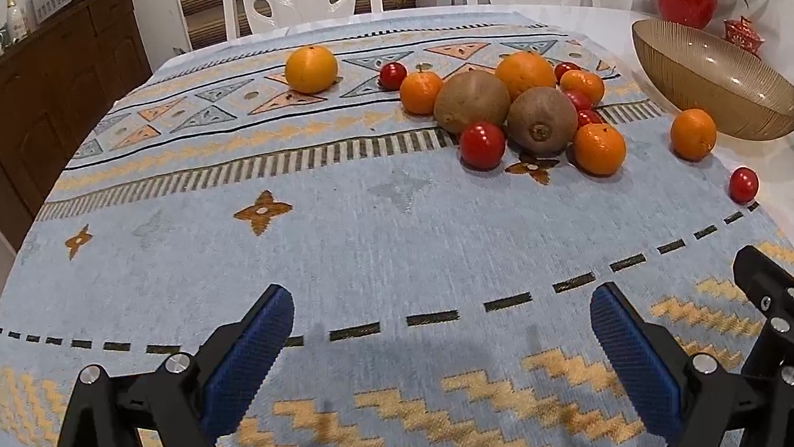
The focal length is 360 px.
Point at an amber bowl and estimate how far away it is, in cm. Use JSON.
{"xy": [741, 105], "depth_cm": 25.1}
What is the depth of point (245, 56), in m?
0.451
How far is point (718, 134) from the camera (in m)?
0.320
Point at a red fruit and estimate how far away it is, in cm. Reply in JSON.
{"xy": [483, 139], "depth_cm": 24.9}
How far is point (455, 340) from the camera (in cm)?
16.4
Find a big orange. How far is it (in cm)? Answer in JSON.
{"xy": [313, 65], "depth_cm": 33.7}
